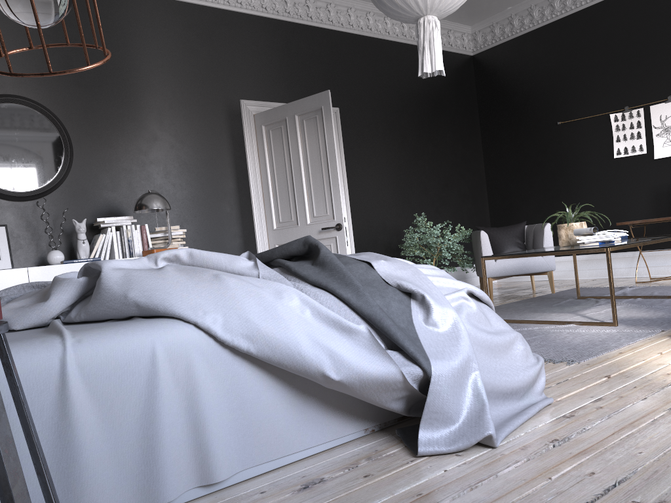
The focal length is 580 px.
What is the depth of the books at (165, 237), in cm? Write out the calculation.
Edge pixels: (150, 237), (185, 237)
Real size ≈ 33.5 cm
Size in the image = 185 − 150 = 35 px
Depth = focal length × real size ÷ size in the image = 580 × 33.5 ÷ 35 = 555.1 cm
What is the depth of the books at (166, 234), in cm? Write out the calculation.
Edge pixels: (150, 234), (185, 234)
Real size ≈ 33.9 cm
Size in the image = 185 − 150 = 35 px
Depth = focal length × real size ÷ size in the image = 580 × 33.9 ÷ 35 = 561.8 cm
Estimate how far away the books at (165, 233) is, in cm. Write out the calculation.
Edge pixels: (150, 234), (186, 231)
Real size ≈ 34.5 cm
Size in the image = √((186 − 150)² + (234 − 231)²) = 36 px
Depth = focal length × real size ÷ size in the image = 580 × 34.5 ÷ 36 = 555.8 cm
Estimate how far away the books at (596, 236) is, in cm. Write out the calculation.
Edge pixels: (576, 238), (615, 235)
Real size ≈ 30.2 cm
Size in the image = √((615 − 576)² + (238 − 235)²) = 39 px
Depth = focal length × real size ÷ size in the image = 580 × 30.2 ÷ 39 = 449.1 cm
